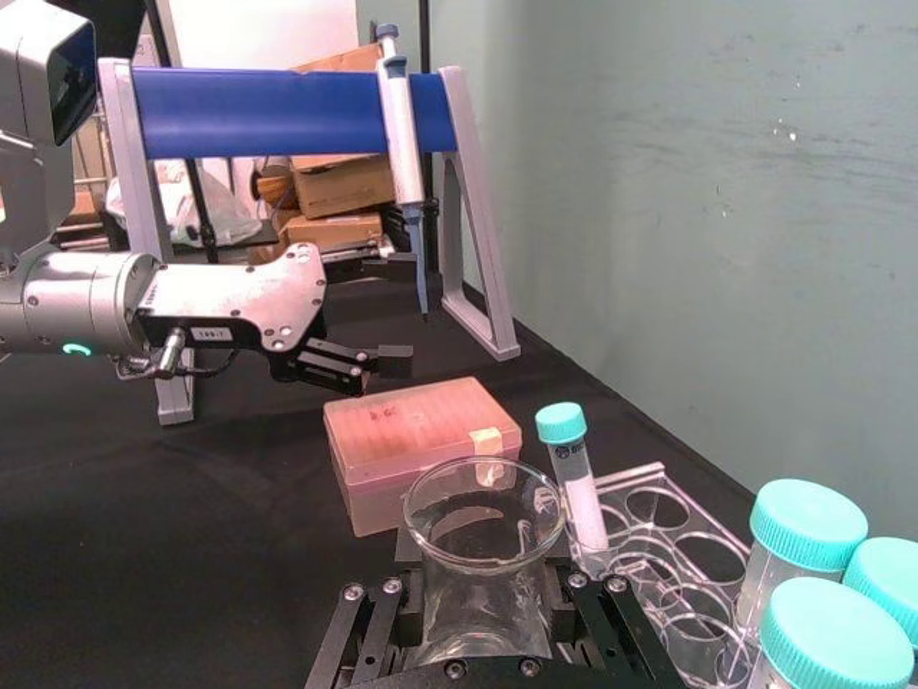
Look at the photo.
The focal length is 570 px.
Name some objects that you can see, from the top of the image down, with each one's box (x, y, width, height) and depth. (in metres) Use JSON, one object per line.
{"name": "white and blue pipette", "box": [376, 24, 53, 293], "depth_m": 0.464}
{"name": "brown cardboard box", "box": [291, 43, 91, 128], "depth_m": 1.648}
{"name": "brown cardboard box", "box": [294, 156, 100, 64], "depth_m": 1.769}
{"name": "clear plastic bag", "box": [106, 161, 155, 87], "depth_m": 1.214}
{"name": "brown cardboard box", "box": [281, 212, 102, 39], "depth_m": 1.750}
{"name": "pink plastic box", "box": [324, 378, 198, 159], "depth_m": 0.356}
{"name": "centrifuge tube with teal cap", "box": [535, 402, 77, 178], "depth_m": 0.249}
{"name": "clear jar with teal lid", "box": [736, 479, 132, 164], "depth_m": 0.188}
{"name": "clear jar with teal lid", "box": [843, 537, 75, 151], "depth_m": 0.170}
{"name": "clear jar with teal lid", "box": [749, 577, 165, 112], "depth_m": 0.151}

